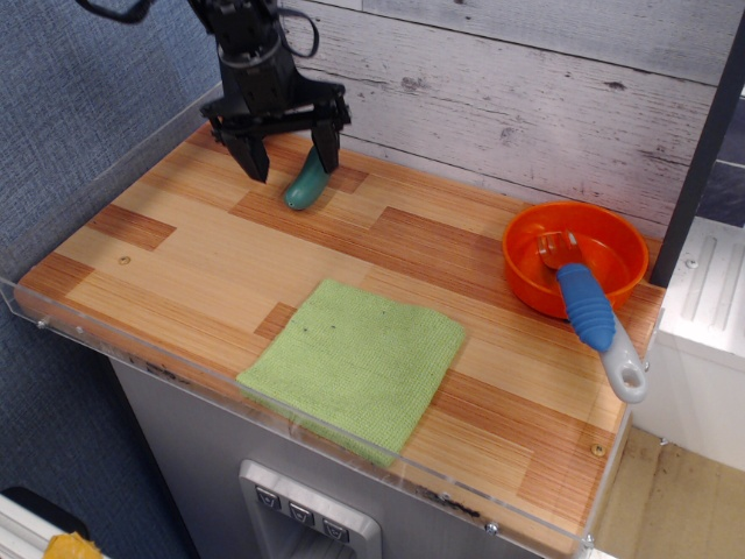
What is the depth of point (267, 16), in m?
0.433
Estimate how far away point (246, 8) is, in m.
0.414
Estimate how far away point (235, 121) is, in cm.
49.5
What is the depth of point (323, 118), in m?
0.483
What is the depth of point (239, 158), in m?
0.511
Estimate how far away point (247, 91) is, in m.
0.463
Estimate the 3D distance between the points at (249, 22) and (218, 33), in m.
0.021
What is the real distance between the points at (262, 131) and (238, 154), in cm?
2.5
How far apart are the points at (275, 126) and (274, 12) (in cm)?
8.5
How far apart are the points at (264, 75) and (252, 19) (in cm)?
4.0
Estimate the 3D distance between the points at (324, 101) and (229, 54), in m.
0.075
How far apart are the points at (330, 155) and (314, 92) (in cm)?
4.8
